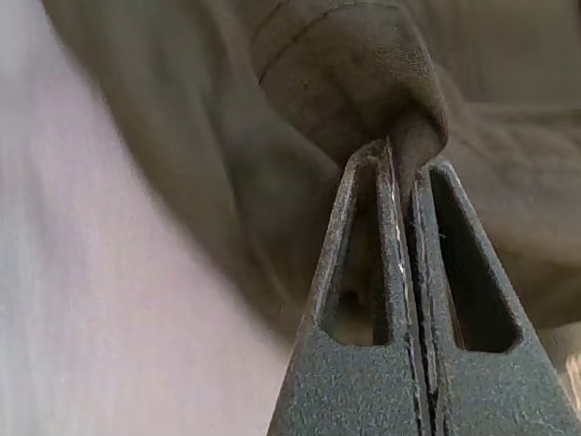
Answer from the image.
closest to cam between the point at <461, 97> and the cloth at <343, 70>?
the cloth at <343, 70>
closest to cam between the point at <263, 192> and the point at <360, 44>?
the point at <360, 44>
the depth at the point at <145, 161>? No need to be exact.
26 cm
